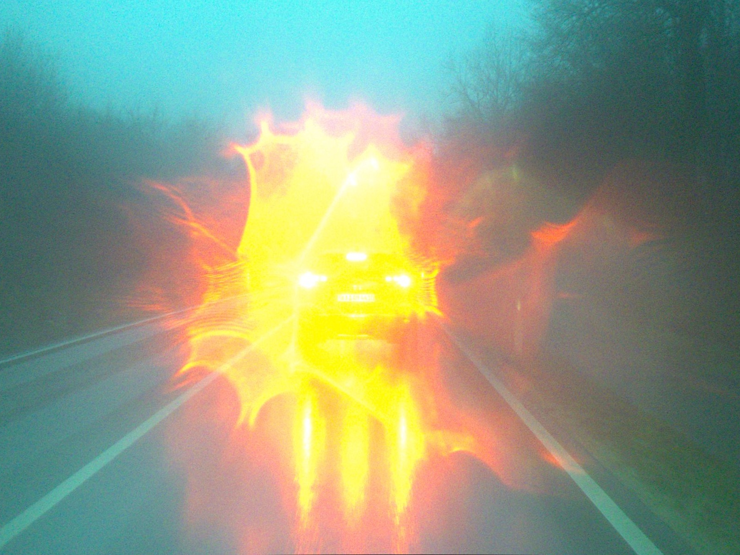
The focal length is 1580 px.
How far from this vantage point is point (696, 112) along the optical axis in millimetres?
43617

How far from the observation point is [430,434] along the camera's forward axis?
69.5 ft

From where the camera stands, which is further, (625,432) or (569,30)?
(569,30)

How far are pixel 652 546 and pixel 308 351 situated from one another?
43.6 feet

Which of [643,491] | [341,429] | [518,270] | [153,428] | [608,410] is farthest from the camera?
[518,270]

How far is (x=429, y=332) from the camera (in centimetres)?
2131

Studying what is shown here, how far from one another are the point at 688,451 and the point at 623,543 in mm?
4310

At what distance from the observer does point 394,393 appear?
69.2ft

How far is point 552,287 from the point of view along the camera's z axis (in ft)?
78.9

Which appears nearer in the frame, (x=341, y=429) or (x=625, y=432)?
(x=625, y=432)

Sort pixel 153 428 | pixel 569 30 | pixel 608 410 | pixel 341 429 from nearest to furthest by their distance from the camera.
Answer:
pixel 153 428 < pixel 608 410 < pixel 341 429 < pixel 569 30

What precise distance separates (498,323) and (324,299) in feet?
12.5

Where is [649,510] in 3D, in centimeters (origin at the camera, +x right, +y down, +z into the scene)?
(169, 140, 955)

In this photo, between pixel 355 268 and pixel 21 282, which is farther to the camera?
pixel 21 282

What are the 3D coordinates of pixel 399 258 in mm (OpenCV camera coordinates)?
(403, -257, 21296)

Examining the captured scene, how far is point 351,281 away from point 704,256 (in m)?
22.4

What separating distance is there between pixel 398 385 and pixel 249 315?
7.26 feet

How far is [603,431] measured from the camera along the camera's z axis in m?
13.6

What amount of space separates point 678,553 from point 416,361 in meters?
13.1

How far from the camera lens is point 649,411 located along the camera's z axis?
14.6 metres

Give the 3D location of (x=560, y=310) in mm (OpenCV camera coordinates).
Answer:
(2891, 491, 24011)

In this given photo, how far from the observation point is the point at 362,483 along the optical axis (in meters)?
21.1

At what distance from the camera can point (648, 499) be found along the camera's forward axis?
390 inches
